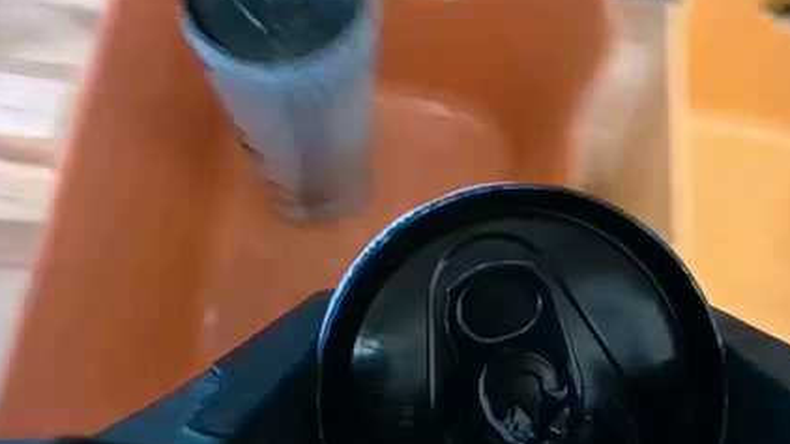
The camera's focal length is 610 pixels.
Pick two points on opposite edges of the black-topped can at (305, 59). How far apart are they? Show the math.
Real size ≈ 5.6 cm
Edges: (223, 105), (377, 19)
Size in pixels = √((377 - 223)² + (105 - 19)²) = 176 px
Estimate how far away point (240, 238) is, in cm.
30.3
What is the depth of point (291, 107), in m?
0.188
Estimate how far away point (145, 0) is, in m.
0.221
